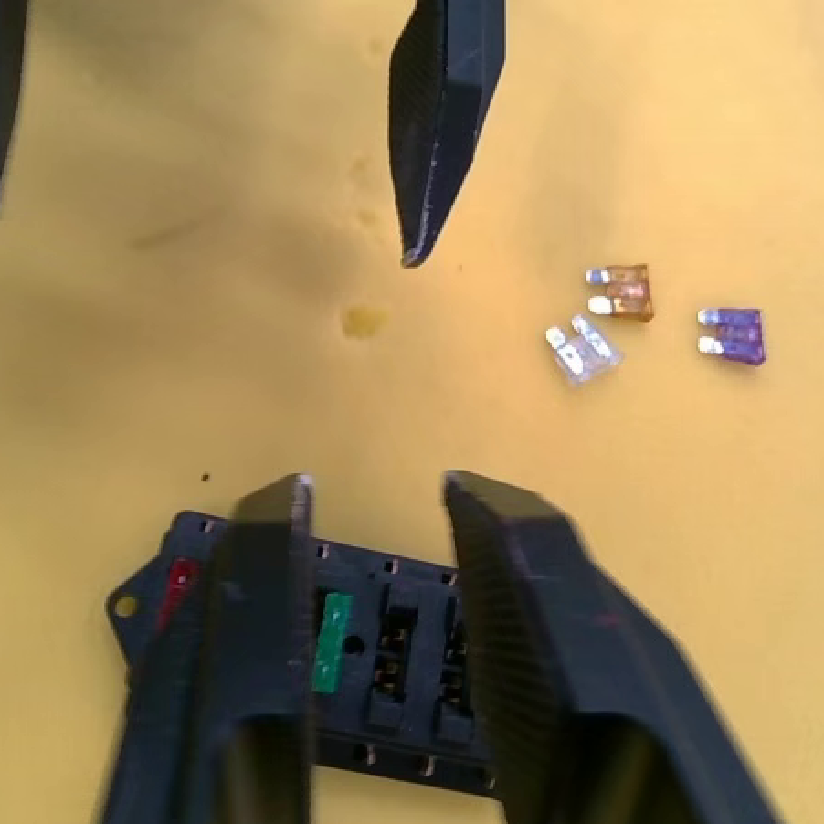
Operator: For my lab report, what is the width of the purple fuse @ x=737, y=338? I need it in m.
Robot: about 0.018 metres
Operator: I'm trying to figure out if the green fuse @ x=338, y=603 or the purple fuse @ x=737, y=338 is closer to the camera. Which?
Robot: the green fuse
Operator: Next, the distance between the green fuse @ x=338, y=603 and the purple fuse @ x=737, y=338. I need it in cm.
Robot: about 15.8 centimetres
